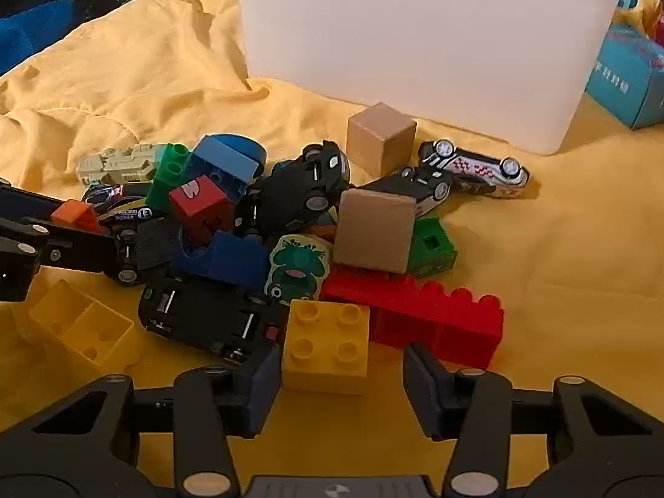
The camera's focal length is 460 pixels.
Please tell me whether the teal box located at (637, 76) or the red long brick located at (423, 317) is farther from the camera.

the teal box

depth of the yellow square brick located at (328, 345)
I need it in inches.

about 6.6 inches

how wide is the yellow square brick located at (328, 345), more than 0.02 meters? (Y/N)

Y

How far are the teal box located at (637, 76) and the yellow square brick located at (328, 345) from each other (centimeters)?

about 35.1 centimeters

